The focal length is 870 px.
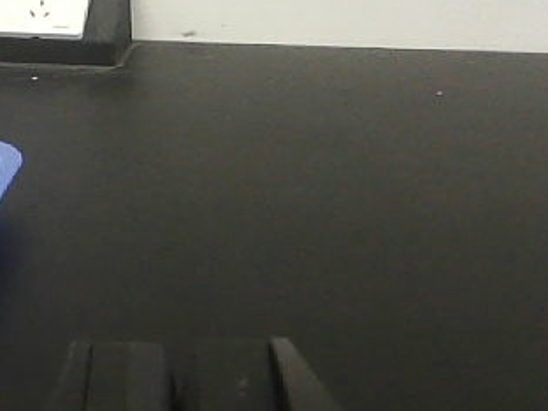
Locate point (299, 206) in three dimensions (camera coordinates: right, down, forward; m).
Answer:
(0.015, 0.000, 0.536)

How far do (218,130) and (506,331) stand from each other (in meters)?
0.28

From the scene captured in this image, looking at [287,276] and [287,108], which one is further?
[287,108]

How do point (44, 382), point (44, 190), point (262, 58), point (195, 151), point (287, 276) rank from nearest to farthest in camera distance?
point (44, 382)
point (287, 276)
point (44, 190)
point (195, 151)
point (262, 58)

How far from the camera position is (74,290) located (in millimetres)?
438

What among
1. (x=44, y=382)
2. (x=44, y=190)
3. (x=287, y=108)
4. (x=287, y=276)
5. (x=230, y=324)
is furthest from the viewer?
(x=287, y=108)

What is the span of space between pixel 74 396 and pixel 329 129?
561mm

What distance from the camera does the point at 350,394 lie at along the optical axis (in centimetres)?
38.1

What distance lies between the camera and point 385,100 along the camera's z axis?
27.86 inches

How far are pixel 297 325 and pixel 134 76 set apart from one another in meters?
0.39

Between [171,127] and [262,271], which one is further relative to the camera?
[171,127]

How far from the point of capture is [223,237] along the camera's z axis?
19.55 inches

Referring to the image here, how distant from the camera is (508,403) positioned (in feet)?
1.26

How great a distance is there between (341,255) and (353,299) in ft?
0.14

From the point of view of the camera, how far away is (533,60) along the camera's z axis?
81.2 cm

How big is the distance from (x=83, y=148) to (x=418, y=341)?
0.29 m

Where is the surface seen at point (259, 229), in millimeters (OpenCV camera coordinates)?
(-9, 14, 507)

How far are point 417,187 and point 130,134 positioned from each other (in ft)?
0.68

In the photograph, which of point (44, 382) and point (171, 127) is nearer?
point (44, 382)

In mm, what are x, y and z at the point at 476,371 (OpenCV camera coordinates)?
(89, 73, 401)

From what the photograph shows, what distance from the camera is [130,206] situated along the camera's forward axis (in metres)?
0.53

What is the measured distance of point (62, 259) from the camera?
0.47 meters

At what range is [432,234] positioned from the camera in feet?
1.67
